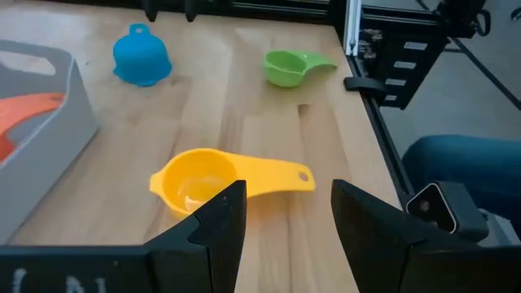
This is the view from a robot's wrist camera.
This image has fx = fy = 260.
Input: Suppose a robot drags the light blue cup @ (143, 65) a little to the right. Relative to the image, is that toward the centre or away from the centre?
Output: toward the centre
Input: To bring the light blue cup @ (143, 65) within the gripper's grasp, should the gripper travel toward the camera image's right side?
Output: no
